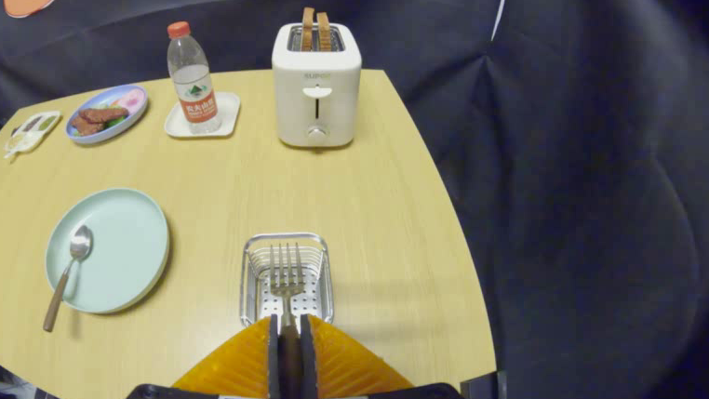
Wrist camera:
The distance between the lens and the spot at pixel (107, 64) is 21.9 inches.
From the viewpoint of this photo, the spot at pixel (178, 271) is 11.9 inches away.
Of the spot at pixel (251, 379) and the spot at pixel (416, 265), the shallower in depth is the spot at pixel (251, 379).
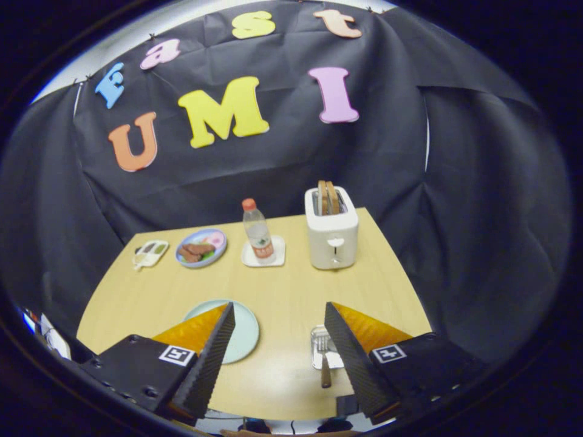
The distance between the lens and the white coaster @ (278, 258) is 22.4 inches.
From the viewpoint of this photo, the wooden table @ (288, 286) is 18.8 inches away.
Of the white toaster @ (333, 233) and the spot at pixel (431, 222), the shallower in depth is the white toaster @ (333, 233).
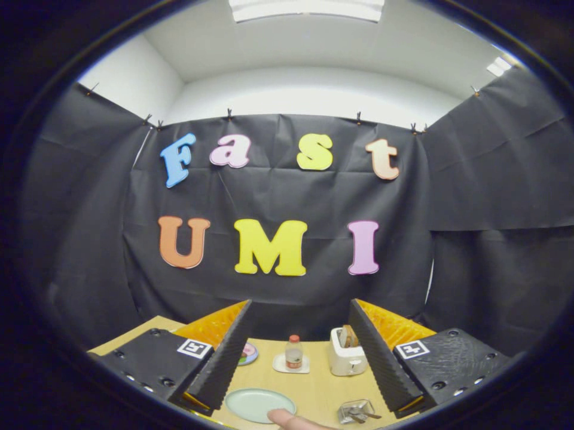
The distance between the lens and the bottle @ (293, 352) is 17.8 inches.
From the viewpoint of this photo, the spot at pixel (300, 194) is 38.0 inches away.
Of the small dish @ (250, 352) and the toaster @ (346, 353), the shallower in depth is the toaster.
